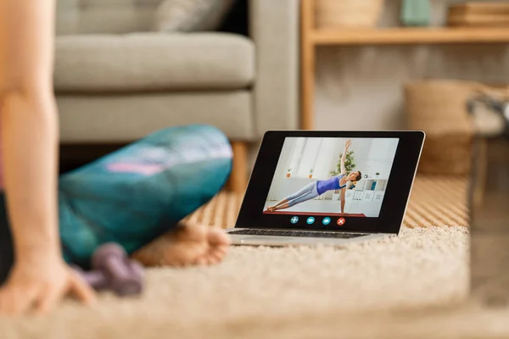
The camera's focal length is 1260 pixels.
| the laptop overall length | 0.40 m |
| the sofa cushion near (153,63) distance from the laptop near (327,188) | 1.14 m |
